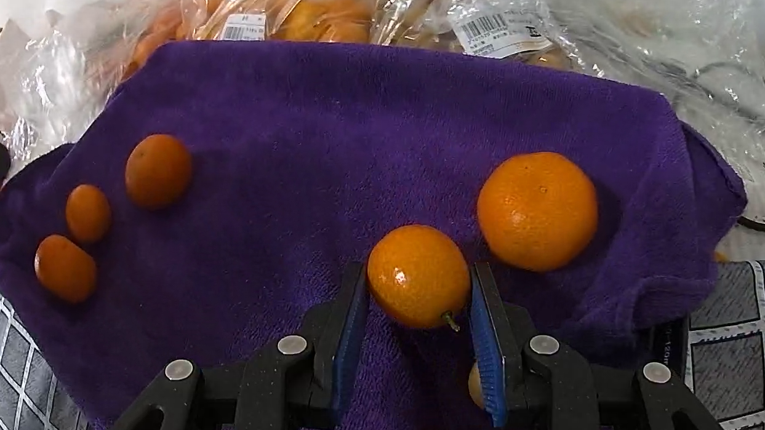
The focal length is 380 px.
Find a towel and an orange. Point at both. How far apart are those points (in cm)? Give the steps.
Towel: pixel (319, 148), depth ≈ 18.4 cm
Orange: pixel (538, 206), depth ≈ 11.4 cm
Gap across the image ≈ 8.9 cm
Depth gap = 18.4 − 11.4 = 7.0 cm
Distance = √(gap across the image² + depth gap²) = √(8.9² + 7.0²) = 11.3 cm
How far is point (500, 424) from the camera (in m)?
0.066
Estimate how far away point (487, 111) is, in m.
0.167
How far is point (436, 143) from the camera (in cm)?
17.5
